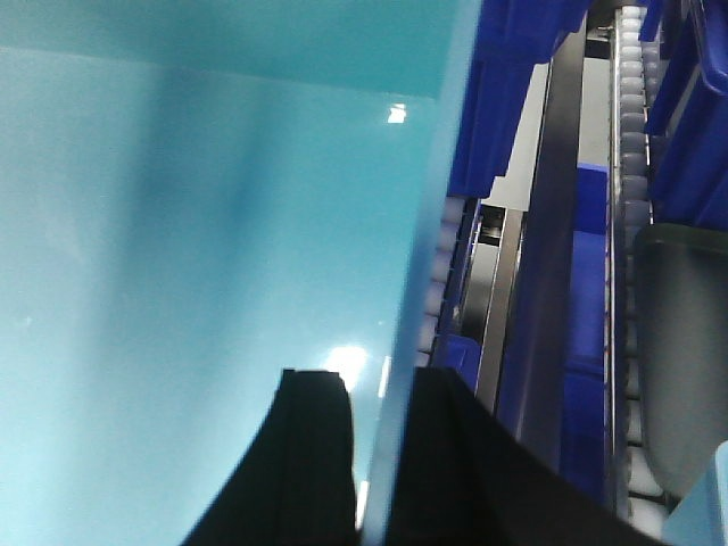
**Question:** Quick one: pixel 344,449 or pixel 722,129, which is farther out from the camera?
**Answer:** pixel 722,129

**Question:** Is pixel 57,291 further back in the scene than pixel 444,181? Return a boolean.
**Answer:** true

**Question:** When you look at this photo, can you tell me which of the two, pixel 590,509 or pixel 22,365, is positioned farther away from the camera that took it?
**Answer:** pixel 22,365

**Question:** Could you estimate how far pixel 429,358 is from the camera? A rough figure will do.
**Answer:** 0.46 metres

